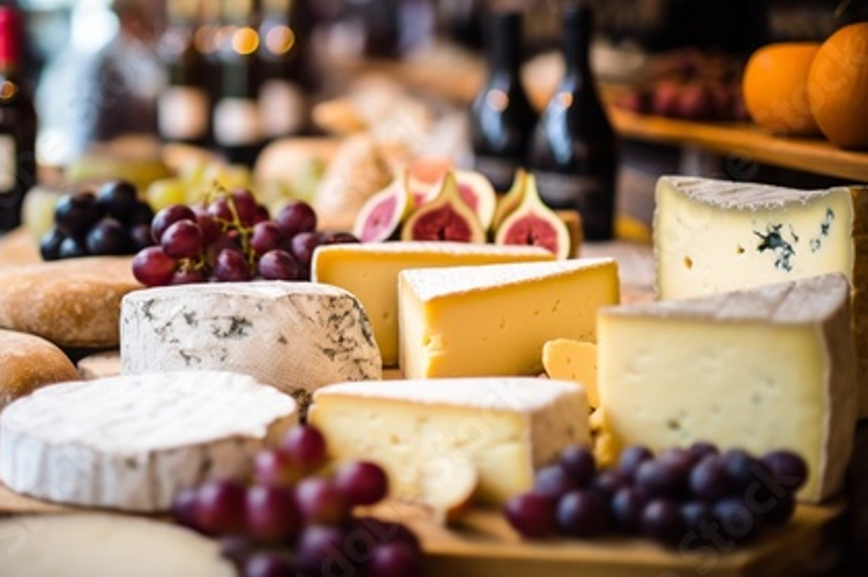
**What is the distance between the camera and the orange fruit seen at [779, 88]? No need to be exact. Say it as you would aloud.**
one hundred seventy-two centimetres

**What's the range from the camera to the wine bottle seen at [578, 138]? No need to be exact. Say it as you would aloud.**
two hundred seven centimetres

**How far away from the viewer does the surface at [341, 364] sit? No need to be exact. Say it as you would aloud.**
one hundred forty-seven centimetres

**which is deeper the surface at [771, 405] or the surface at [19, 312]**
the surface at [19, 312]

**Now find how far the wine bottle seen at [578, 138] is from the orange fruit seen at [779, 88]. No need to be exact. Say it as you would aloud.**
thirty-eight centimetres

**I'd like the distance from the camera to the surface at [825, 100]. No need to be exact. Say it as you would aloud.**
one hundred sixty-two centimetres

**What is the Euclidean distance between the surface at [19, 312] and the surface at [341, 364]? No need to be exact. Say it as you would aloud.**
thirty-three centimetres

